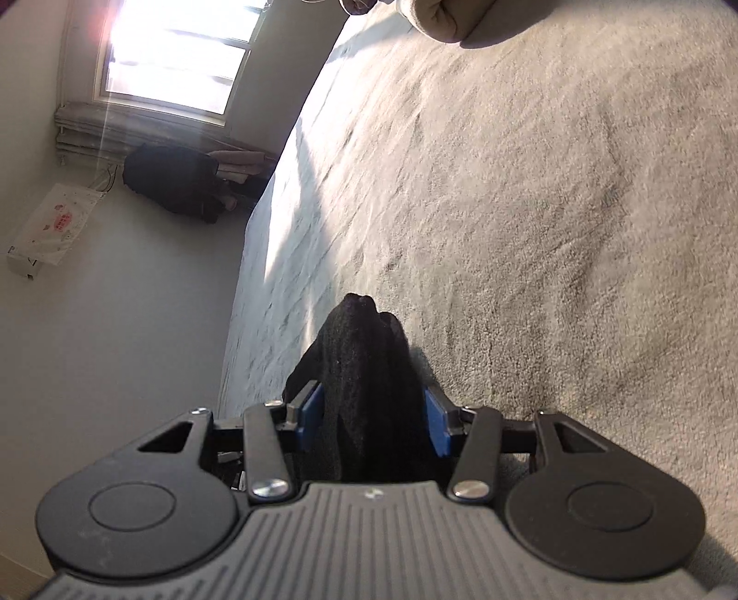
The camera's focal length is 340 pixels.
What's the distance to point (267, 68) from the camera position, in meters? 2.014 meters.
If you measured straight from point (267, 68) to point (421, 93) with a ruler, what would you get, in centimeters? 251.2 centimeters.
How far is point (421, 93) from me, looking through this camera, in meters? 0.250 meters.
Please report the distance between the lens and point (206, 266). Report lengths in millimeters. 2379 millimeters.
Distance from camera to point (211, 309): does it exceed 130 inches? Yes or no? No.
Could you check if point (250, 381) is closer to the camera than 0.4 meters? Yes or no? No.
